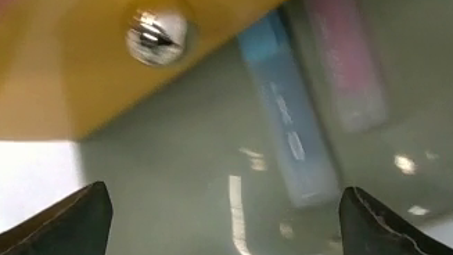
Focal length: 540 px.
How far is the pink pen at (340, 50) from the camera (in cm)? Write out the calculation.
Physical size ≈ 2.1 cm
Opposite edges: (322, 57), (368, 42)
Size in the image = √((368 - 322)² + (57 - 42)²) = 48 px
Distance from the camera = focal length × physical size / size in the image = 540 × 2.1 / 48 = 23.6 cm
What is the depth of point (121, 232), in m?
0.26
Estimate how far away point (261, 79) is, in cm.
26.6
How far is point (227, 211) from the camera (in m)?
0.29
